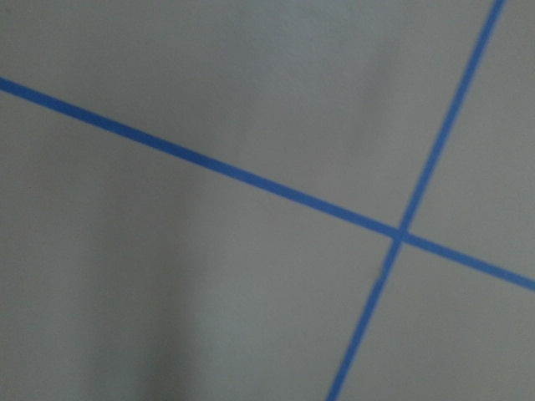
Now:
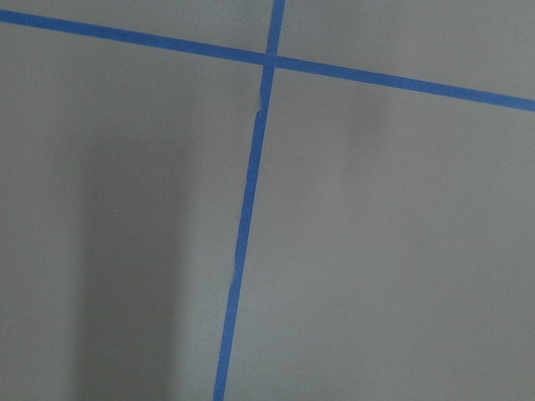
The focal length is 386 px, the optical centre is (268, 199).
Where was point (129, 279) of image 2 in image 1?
out of view
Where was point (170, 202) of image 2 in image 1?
[278, 349]
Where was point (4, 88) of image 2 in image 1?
[145, 216]
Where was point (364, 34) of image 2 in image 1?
[486, 226]
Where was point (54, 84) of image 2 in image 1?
[195, 221]
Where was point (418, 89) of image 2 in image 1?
[522, 284]
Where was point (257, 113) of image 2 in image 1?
[377, 280]
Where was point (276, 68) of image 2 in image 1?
[402, 243]
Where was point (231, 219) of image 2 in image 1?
[330, 373]
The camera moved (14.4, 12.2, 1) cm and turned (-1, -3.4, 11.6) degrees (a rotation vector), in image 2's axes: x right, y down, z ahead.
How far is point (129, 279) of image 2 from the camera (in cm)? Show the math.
Same point in image 1: out of view, so can't triangulate
Estimated depth ≈ 34.8 cm
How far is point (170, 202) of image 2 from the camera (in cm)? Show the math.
Same point in image 1: (278, 349)
Lens distortion: small
Without the rotation = (278, 349) rotated by (1, 3.4, -11.6) degrees = (330, 335)
Shift in x = 330 − 170 = 160 px
Pixels from centre = 330 − 268 = 62 px
Depth = (focal length × move right − pixels from centre × move ahead) ÷ shift = (386 × 14.4 − 62 × 1) ÷ 160 = (5558.4 − 62) ÷ 160 = 5496.4 ÷ 160 = 34.4 cm
